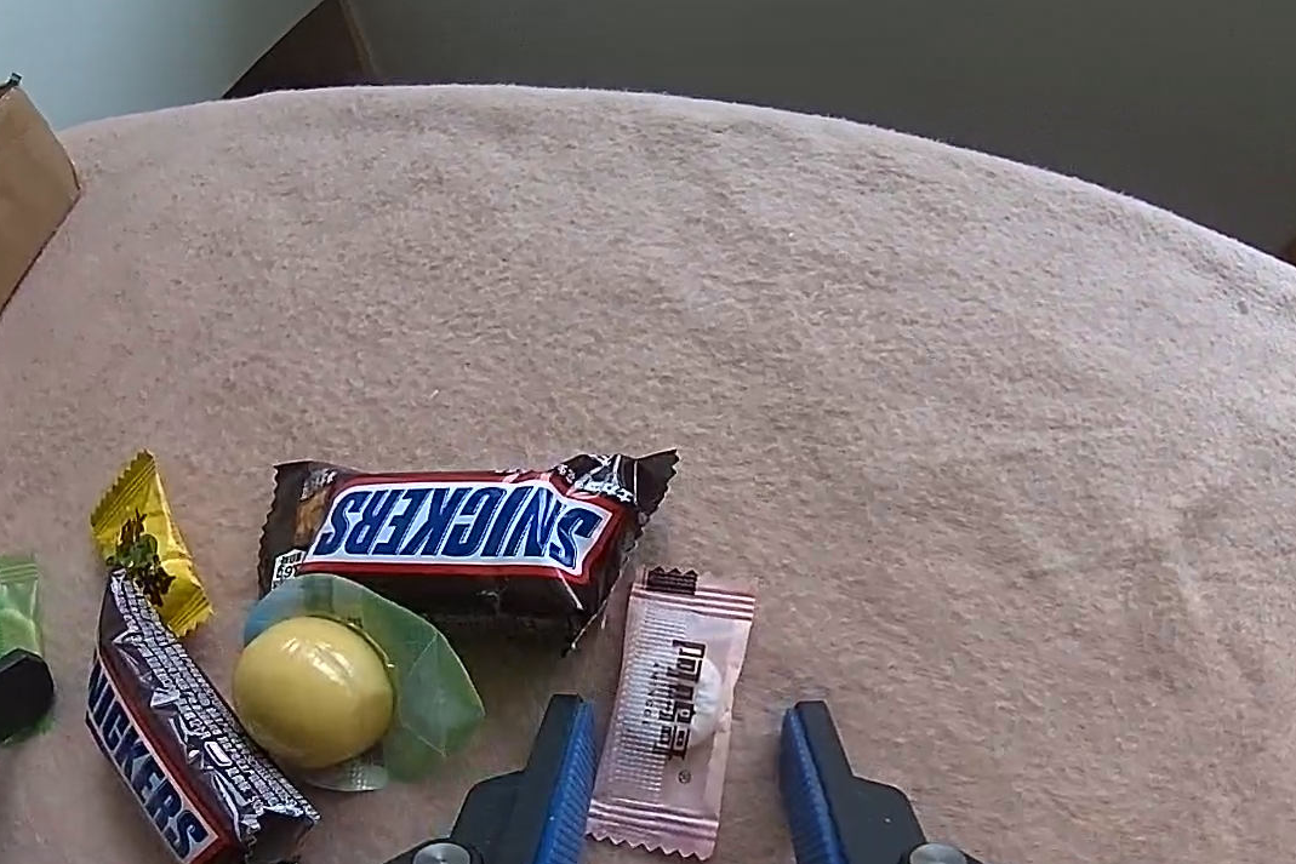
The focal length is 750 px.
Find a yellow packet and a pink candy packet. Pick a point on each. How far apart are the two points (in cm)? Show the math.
Yellow packet: at (131, 524), depth ≈ 13.8 cm
Pink candy packet: at (663, 759), depth ≈ 12.3 cm
Offset across the image ≈ 12.9 cm
Depth offset = 13.8 - 12.3 = 1.5 cm
Straight-line distance = sqrt(offset across the image^2 + depth offset^2) = sqrt(12.9^2 + 1.5^2) = 13.0 cm
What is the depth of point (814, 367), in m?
0.15
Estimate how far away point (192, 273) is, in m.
0.18
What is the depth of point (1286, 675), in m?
0.12
